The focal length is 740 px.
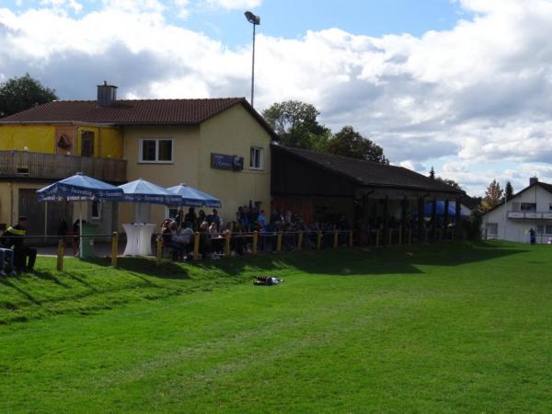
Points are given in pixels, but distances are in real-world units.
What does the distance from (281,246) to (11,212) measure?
32.6 ft

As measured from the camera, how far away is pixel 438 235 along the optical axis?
45594 millimetres

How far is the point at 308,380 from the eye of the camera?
957 cm

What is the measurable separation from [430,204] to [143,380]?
46.7 meters

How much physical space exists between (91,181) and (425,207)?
118 feet

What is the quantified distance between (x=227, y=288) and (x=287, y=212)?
1183 centimetres

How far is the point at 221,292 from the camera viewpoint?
18703 millimetres

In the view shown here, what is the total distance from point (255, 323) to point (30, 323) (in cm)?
406

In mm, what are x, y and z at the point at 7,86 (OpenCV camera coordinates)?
(-23369, -10542, 64188)

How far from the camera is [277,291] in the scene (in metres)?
18.9

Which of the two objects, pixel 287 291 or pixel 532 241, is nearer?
pixel 287 291

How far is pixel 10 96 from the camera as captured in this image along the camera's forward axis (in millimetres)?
64000

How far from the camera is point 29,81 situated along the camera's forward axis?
215ft

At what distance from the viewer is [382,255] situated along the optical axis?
32375 mm

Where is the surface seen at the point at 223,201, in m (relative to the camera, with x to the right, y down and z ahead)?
(-2.35, -0.27, 32.78)

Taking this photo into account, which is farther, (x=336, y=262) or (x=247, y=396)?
(x=336, y=262)

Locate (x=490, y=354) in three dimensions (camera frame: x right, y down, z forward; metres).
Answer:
(3.29, 2.26, 11.30)

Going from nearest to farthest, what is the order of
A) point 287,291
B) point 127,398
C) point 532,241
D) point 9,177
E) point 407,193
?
point 127,398
point 287,291
point 9,177
point 407,193
point 532,241

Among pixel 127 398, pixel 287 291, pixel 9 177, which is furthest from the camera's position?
pixel 9 177

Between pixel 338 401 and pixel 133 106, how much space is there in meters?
28.2

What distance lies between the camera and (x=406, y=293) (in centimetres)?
1902

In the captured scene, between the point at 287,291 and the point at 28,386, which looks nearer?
the point at 28,386

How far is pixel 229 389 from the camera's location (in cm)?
909
